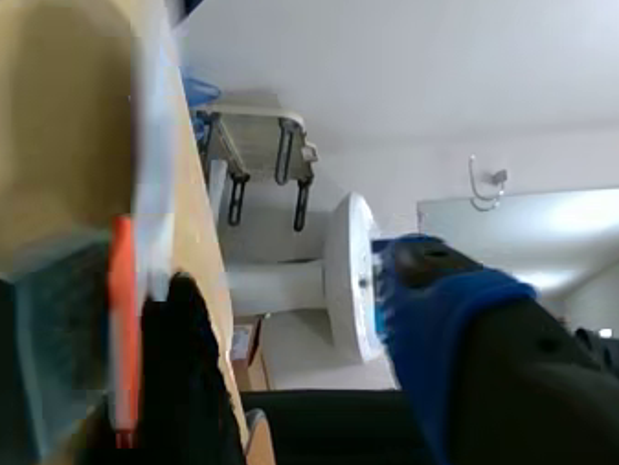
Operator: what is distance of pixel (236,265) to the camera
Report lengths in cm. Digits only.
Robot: 267.0
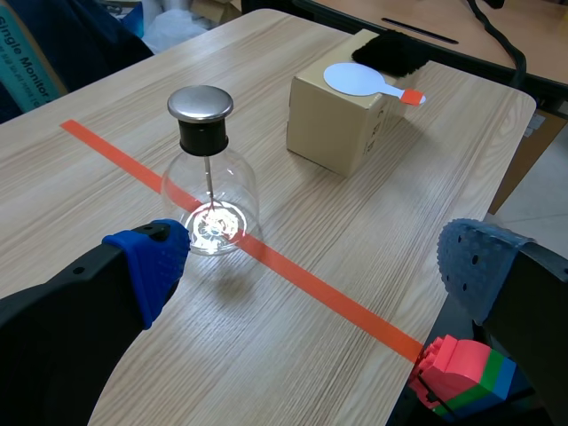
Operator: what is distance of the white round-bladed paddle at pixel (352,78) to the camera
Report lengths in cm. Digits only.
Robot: 39.1
